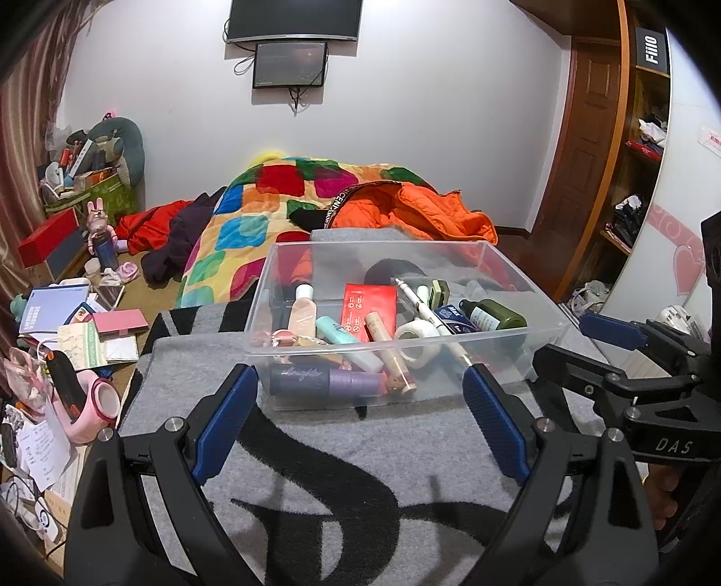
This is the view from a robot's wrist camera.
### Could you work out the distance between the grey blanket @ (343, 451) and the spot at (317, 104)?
Around 67.3 inches, point to point.

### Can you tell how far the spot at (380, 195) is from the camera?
That's 23.2 inches.

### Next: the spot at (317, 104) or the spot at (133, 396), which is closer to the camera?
The spot at (133, 396) is closest.

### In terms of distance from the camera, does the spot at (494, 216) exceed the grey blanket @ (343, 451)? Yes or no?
Yes

